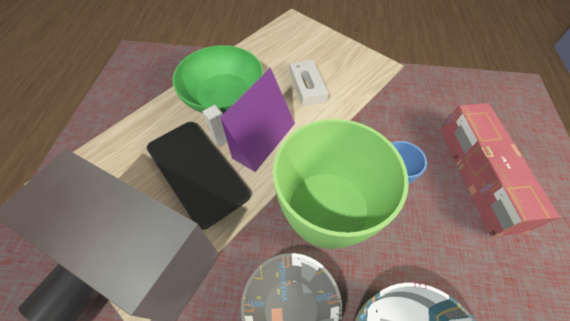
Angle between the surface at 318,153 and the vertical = 11°
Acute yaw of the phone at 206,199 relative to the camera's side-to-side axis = 52°
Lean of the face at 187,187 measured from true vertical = 90°
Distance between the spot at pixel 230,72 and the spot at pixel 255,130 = 6 inches
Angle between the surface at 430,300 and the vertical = 4°
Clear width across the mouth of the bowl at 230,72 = 5 inches
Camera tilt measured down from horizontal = 58°
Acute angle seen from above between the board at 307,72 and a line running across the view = 76°
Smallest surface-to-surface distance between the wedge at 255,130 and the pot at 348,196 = 2 inches
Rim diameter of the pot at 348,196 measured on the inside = 4 inches
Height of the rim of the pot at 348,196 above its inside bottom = 3 inches
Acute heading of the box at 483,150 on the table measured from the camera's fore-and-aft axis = 6°
